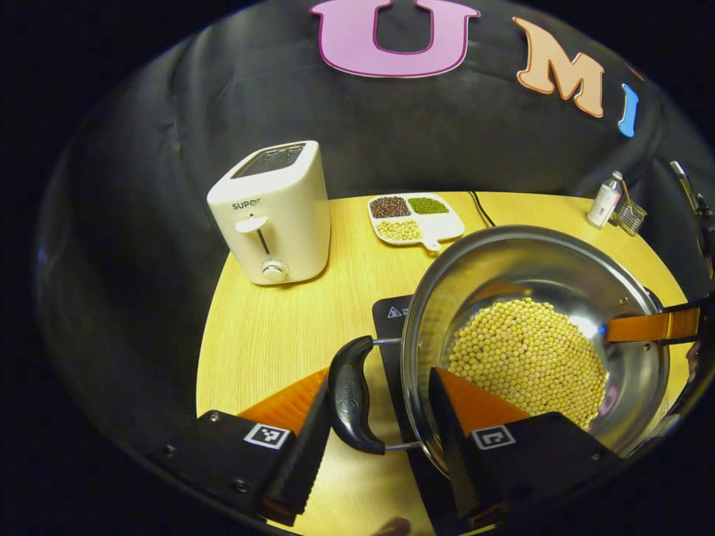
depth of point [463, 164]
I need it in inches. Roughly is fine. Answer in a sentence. From the lens, point [463, 164] is about 17 inches away.
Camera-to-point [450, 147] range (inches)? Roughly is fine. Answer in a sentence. Seen from the camera, point [450, 147] lies at a depth of 16 inches.
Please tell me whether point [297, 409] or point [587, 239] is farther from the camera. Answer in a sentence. Of the pair point [297, 409] and point [587, 239], the one farther out is point [587, 239].
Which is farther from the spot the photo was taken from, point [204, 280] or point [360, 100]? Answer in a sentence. Between point [204, 280] and point [360, 100], the more distant from the lens is point [204, 280].
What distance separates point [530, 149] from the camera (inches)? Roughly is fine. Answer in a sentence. The depth of point [530, 149] is 15 inches.
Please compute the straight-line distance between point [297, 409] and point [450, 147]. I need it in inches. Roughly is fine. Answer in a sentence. The segment joining point [297, 409] and point [450, 147] has a length of 20 inches.
